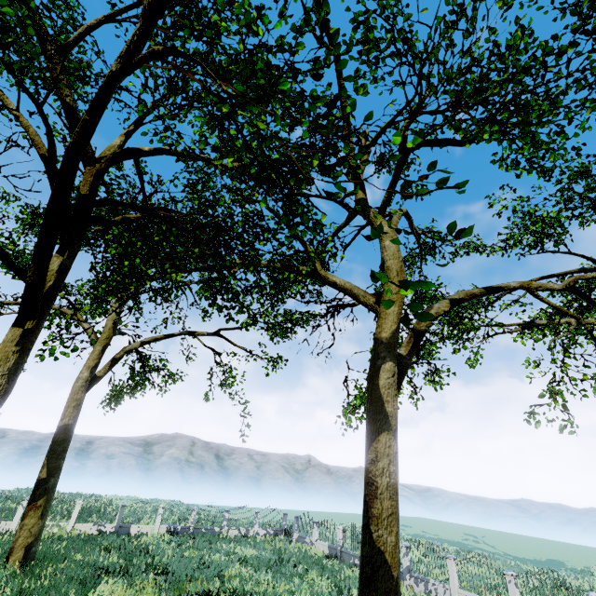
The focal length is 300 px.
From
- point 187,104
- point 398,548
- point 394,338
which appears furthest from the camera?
point 187,104

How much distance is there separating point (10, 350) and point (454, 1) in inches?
593

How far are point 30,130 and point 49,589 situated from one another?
18641mm

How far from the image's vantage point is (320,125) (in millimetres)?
5016

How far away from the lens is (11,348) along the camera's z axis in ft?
22.0

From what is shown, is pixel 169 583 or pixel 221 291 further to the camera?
pixel 169 583

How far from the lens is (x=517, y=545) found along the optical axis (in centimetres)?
4688

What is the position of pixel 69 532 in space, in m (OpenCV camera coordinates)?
(-15.81, 16.20, 20.61)

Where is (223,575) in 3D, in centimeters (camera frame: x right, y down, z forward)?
(-405, 1515, 1630)

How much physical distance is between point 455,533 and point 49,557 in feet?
209

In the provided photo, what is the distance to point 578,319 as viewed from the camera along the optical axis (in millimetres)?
9586

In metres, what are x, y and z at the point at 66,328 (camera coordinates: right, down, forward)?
(-7.95, 1.04, 10.24)

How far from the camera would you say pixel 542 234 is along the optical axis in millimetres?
21875

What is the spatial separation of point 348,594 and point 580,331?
17.5m

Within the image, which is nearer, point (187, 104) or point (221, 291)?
point (221, 291)

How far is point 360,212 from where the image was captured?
11766mm

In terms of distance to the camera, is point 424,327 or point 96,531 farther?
point 96,531

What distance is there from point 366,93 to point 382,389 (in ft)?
20.4

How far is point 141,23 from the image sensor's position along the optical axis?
4828mm

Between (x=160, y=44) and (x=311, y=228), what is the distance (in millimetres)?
8857

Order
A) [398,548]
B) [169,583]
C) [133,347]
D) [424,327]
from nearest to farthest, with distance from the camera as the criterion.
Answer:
1. [398,548]
2. [424,327]
3. [169,583]
4. [133,347]

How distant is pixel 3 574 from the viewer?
14297 millimetres

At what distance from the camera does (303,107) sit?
4.66 meters
